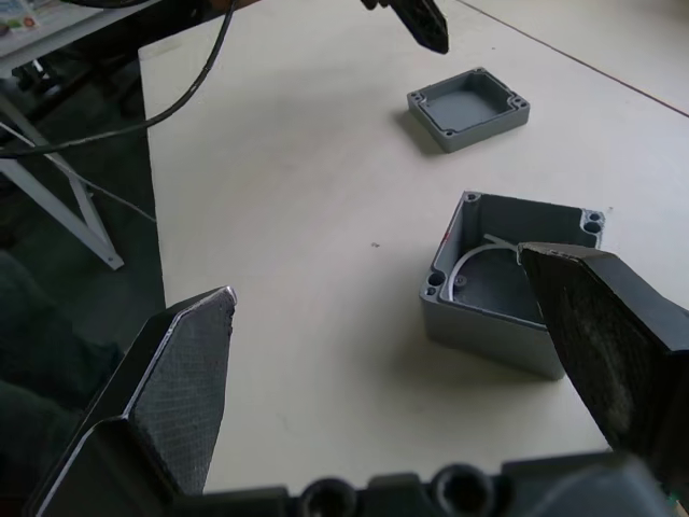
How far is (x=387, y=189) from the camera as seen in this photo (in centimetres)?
31.7

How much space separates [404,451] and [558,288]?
0.447 feet

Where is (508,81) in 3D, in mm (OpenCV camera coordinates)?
(149, -160, 377)

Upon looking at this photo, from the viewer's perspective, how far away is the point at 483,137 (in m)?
0.328

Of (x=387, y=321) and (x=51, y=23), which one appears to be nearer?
(x=387, y=321)

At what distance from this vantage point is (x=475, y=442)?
0.192 metres

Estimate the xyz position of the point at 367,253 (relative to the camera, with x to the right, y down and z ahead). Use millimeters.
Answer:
(15, -3, 280)

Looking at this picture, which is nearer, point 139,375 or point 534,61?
point 139,375

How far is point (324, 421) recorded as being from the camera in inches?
8.25

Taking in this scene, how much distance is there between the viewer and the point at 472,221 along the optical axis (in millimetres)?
243

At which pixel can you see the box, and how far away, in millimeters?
(506,284), 239 millimeters

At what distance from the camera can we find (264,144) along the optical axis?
0.385m

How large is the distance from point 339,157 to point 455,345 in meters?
0.195

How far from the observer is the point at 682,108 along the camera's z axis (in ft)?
1.045

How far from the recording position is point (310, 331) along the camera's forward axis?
246 millimetres

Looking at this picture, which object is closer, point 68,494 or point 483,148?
point 68,494

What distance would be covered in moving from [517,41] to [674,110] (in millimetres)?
166

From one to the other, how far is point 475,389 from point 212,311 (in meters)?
0.158
